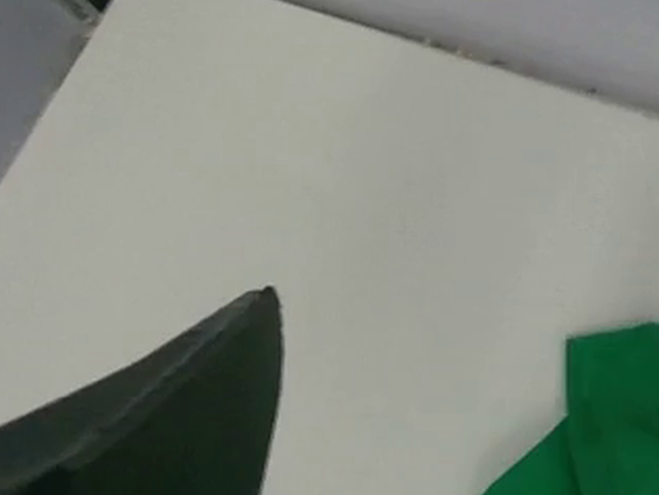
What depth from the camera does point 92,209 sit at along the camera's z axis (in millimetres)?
383

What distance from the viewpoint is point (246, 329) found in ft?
0.43

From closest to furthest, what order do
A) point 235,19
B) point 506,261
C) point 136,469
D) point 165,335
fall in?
point 136,469 < point 506,261 < point 165,335 < point 235,19

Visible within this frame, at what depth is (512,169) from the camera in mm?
315

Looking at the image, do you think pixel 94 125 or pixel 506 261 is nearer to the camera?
pixel 506 261

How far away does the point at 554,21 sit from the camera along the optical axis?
0.988 ft

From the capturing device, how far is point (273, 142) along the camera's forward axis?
14.18 inches

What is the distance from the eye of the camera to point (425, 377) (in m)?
0.30

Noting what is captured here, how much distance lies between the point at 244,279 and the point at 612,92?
15.2 cm

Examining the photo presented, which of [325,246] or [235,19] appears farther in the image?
[235,19]

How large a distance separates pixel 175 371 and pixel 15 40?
1.242 ft

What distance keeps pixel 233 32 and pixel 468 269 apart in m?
0.15

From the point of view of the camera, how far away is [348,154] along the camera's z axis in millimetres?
344

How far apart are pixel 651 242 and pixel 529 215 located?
4.4cm

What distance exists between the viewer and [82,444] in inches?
3.64

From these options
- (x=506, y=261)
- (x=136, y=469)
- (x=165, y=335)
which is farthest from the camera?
(x=165, y=335)

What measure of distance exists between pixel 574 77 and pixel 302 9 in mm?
118

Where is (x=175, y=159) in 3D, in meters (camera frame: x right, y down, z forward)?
(-0.059, -0.036, 0.376)

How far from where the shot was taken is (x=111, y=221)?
37.7 centimetres

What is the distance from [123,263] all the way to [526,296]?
6.26 inches

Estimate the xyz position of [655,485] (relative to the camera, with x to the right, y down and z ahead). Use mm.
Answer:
(97, 72, 259)

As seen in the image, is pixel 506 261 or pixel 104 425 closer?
pixel 104 425

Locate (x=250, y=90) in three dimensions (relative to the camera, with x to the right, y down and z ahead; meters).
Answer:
(-0.030, -0.063, 0.373)
